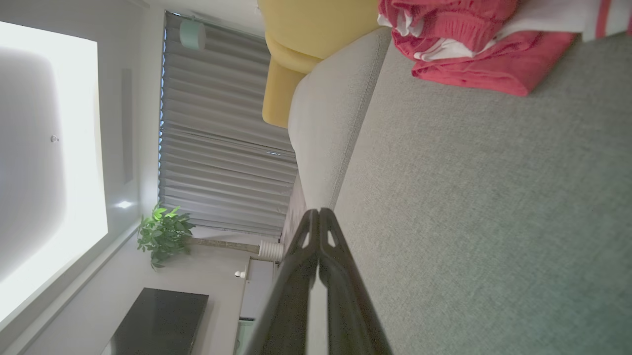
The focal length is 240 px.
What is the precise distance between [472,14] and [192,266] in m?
3.67

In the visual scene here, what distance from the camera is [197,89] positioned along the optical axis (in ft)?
10.68

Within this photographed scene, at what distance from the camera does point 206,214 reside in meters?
3.99

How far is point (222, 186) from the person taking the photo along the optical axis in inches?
151.43

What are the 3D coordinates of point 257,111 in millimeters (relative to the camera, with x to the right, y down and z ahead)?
(-835, -1222, 3462)

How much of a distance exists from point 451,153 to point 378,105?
0.18m

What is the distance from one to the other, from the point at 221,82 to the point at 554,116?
3756 millimetres

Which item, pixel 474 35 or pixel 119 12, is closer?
pixel 474 35

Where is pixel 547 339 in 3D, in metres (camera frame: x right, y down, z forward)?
(0.102, 0.063, 0.102)

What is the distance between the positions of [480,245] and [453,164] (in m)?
0.06

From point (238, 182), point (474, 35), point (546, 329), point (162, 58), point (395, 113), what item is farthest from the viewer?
point (238, 182)

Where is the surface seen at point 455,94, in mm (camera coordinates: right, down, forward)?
(105, -77, 181)

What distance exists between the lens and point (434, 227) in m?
0.17

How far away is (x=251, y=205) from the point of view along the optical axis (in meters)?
4.03

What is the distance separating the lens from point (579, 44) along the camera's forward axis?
0.11m

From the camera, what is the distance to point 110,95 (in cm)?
262.0

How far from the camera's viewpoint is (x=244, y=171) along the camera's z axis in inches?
149.02

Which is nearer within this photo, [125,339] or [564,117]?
[564,117]

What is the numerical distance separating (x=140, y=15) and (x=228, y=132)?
163.3 centimetres

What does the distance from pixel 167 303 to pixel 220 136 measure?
225.6 cm

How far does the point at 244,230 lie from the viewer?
164.96 inches

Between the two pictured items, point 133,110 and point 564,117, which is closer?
point 564,117

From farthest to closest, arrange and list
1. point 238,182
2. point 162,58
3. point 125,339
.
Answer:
point 238,182
point 162,58
point 125,339
